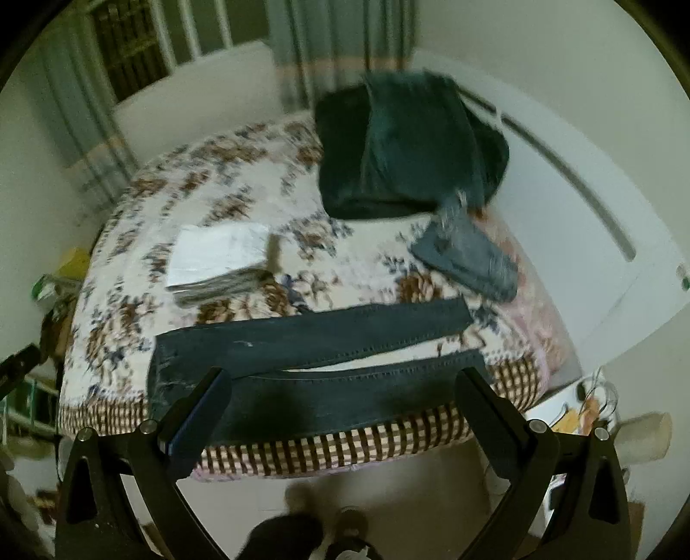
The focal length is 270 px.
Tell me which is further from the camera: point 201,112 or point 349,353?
point 201,112

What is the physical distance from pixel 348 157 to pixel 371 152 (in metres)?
0.10

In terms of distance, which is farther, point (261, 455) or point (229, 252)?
point (229, 252)

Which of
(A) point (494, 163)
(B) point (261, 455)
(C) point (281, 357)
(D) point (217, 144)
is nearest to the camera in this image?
(B) point (261, 455)

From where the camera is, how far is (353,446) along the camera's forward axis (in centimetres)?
51.2

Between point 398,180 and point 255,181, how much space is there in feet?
2.03

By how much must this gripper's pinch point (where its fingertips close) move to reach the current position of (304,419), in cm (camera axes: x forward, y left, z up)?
(42.1, 8.8, -25.0)

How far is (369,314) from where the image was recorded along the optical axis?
2.294ft

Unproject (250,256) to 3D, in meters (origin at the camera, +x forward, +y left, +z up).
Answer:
(0.683, 0.247, 0.099)

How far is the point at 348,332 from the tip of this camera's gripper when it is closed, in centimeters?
54.6

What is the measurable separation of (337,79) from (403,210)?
1.22 metres

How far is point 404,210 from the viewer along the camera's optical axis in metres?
0.85

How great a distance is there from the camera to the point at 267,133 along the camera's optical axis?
1.25 meters

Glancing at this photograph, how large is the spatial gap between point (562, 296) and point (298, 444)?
0.92 metres

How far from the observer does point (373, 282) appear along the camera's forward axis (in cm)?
75.8

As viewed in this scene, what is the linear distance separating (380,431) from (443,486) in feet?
2.11

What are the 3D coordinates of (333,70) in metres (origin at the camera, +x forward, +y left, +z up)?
(1.247, 0.059, 1.420)

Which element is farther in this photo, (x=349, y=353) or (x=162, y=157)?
(x=162, y=157)

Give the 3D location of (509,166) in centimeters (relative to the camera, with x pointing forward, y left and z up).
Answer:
(81.1, -66.2, 50.4)

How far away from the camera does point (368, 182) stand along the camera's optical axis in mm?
783

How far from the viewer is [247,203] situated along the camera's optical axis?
94.8 centimetres

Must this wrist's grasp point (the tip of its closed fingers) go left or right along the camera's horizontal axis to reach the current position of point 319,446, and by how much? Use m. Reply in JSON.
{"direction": "left", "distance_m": 0.051}

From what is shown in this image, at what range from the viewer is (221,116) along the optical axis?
1.40 meters

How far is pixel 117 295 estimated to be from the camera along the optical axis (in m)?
0.74

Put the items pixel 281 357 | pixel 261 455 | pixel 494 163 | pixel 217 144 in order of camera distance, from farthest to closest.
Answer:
pixel 217 144, pixel 494 163, pixel 281 357, pixel 261 455

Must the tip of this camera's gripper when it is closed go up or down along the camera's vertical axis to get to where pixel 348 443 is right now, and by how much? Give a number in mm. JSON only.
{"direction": "down", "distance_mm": 295}

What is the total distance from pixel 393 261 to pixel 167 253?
0.81 metres
